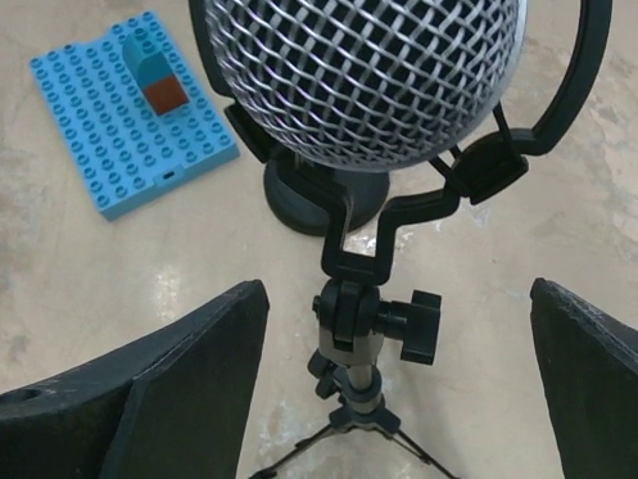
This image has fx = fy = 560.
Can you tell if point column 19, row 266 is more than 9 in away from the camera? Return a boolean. True
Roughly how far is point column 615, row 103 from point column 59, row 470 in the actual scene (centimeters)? 56.4
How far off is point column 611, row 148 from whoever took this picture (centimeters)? 48.6
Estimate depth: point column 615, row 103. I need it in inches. 19.9
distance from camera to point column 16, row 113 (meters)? 0.568
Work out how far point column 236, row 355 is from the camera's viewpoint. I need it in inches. 5.0
